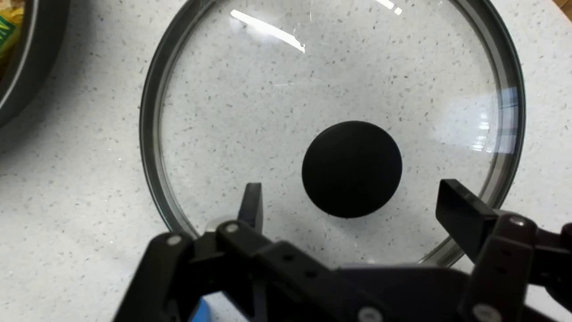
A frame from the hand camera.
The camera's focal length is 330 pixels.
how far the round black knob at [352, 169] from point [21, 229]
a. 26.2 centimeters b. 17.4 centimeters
a
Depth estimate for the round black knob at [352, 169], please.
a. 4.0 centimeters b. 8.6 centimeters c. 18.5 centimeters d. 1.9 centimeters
c
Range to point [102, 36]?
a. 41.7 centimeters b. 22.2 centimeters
b
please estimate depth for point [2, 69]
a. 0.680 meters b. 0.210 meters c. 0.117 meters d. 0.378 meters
b
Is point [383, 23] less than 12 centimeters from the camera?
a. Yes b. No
b
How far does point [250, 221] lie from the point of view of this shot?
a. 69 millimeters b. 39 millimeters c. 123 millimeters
c
